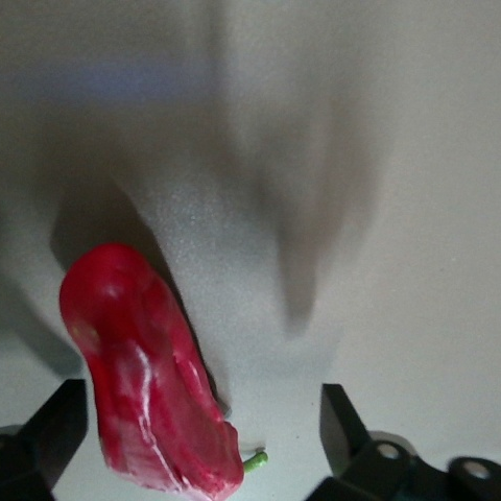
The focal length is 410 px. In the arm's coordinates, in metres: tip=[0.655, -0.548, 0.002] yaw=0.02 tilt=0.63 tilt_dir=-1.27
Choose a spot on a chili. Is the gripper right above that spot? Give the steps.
Chili: pixel (148, 371)
Spot straight below the gripper: (204, 407)
Gap right in the image: about -0.015 m
Gap up in the image: about 0.059 m
Image right, in the arm's axes = (cos(yaw), sin(yaw)) = (cos(0.02), sin(0.02)) = (1.000, 0.020)
Image up, in the arm's axes = (-sin(yaw), cos(yaw)) = (-0.020, 1.000)
Move = gap right * image right + gap up * image up = -0.015 * (1.000, 0.020) + 0.059 * (-0.020, 1.000) = (-0.016, 0.059) m
Goal = tip + move = (0.655, -0.548) + (-0.016, 0.059) = (0.639, -0.489) m
Length of the move = sqrt((-0.016)^2 + 0.059^2) = 0.061 m
Lined up (within 0.02 m)? 0.061 >= 0.02, so no
